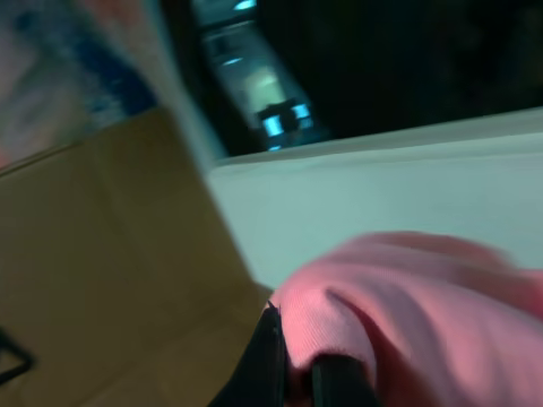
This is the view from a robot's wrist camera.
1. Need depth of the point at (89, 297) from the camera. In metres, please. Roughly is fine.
0.91 m
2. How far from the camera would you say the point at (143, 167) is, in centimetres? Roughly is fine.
96 cm
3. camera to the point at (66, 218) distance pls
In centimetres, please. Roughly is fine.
88 cm
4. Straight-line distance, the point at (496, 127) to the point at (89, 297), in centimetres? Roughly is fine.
91 cm
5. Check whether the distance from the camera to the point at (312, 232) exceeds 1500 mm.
no
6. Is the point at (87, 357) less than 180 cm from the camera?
yes
